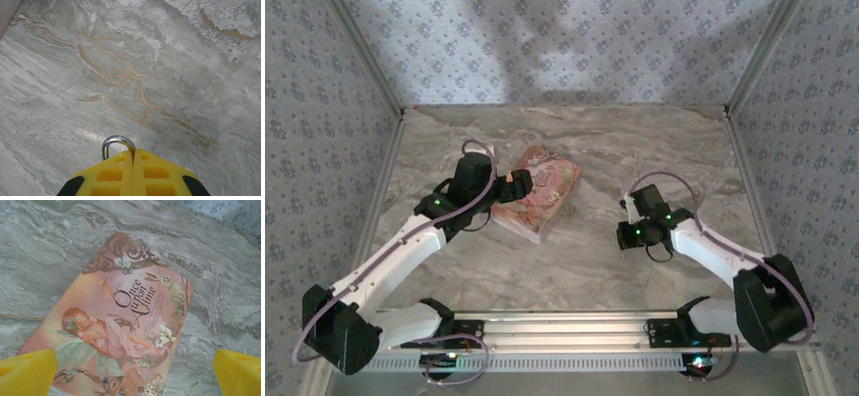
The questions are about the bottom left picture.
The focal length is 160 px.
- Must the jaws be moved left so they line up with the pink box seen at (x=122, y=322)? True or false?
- True.
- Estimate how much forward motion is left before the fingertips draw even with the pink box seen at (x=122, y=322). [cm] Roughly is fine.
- 12 centimeters.
